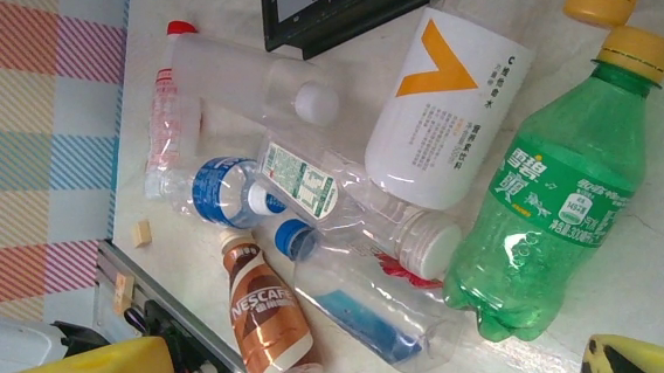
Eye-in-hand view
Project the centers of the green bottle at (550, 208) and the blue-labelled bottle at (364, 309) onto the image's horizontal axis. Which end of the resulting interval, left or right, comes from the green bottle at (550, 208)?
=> Right
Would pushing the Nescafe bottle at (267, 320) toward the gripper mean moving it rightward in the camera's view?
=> Yes
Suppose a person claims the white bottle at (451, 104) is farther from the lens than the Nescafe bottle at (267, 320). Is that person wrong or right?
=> Wrong
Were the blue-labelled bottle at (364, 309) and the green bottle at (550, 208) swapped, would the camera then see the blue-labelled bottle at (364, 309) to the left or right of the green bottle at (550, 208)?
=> Right
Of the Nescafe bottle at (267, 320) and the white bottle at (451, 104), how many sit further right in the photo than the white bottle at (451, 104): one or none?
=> None
